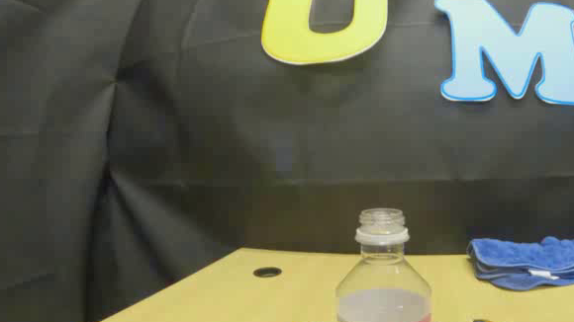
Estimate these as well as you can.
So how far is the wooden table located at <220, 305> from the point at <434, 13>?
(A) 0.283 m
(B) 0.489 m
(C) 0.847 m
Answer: C
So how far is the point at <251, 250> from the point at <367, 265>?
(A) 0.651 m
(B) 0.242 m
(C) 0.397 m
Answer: A
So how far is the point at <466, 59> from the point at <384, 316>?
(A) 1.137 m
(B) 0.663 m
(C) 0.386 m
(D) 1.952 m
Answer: B
